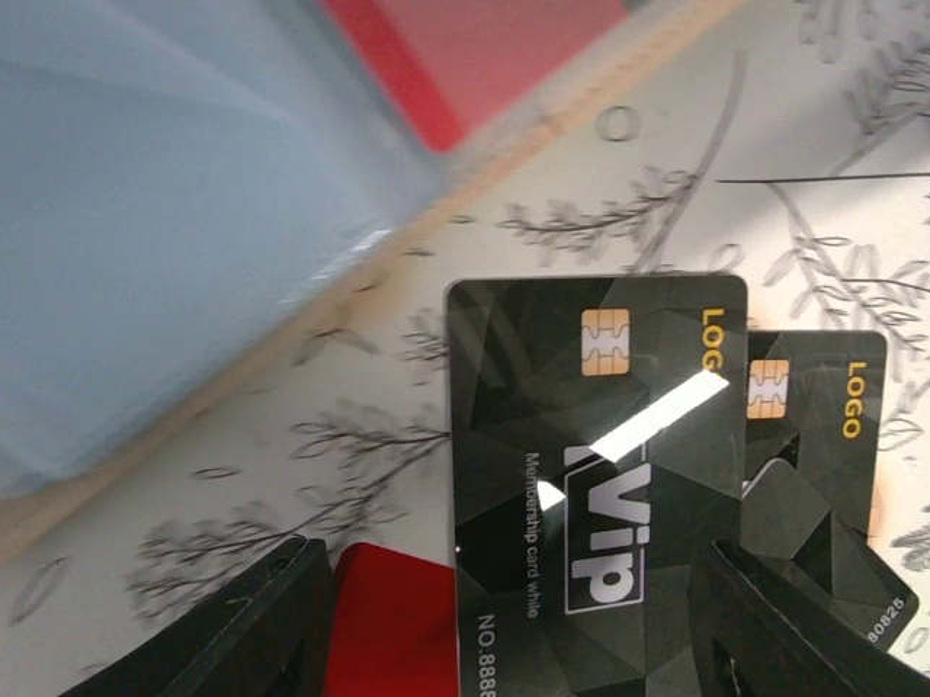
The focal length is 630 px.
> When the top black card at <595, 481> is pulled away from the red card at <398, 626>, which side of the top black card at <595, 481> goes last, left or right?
left
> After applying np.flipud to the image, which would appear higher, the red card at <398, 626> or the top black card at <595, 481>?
the red card
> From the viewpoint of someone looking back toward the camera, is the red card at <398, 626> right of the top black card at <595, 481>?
yes
